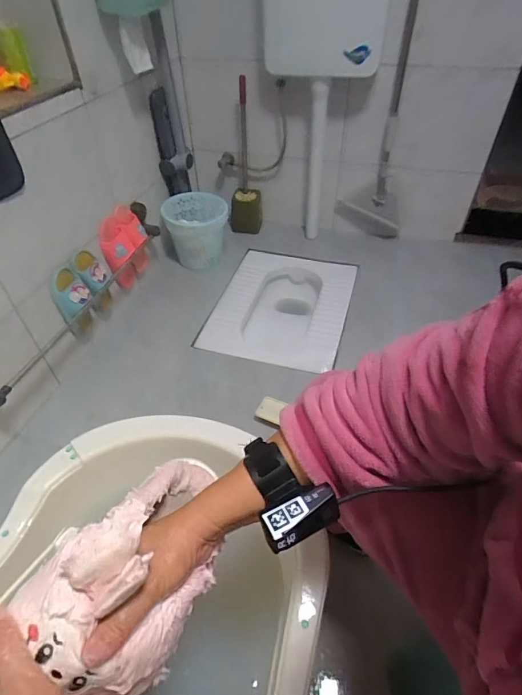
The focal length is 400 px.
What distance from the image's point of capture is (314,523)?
0.346m

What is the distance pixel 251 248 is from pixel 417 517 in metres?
1.275

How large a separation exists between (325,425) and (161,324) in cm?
107.5

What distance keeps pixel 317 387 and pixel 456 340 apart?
0.484 feet

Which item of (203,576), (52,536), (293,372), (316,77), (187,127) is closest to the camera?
(203,576)

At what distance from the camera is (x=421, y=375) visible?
325mm

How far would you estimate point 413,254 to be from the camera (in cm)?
155.7

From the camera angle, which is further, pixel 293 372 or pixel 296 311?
pixel 296 311

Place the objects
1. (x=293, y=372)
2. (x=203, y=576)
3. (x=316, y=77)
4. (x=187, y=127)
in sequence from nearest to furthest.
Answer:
(x=203, y=576) < (x=293, y=372) < (x=316, y=77) < (x=187, y=127)

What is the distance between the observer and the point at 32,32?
39.58 inches

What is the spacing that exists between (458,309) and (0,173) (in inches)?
52.09

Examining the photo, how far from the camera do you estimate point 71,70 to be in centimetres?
103.3

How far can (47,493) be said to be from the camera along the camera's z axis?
2.211 feet

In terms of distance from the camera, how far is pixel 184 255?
56.60 inches

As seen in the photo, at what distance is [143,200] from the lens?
1.338 meters

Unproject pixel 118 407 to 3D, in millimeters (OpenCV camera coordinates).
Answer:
(-376, 158, 1060)

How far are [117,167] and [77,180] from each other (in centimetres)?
14.6

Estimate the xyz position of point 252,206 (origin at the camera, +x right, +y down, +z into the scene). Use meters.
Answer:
(-0.033, -0.569, 1.616)

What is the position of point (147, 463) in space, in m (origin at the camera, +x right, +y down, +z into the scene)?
(-0.216, 0.220, 0.760)

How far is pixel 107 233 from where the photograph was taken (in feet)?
3.734

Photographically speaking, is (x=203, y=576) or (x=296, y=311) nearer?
(x=203, y=576)

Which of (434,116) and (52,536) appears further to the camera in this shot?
(434,116)

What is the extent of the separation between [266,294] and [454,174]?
78.3cm
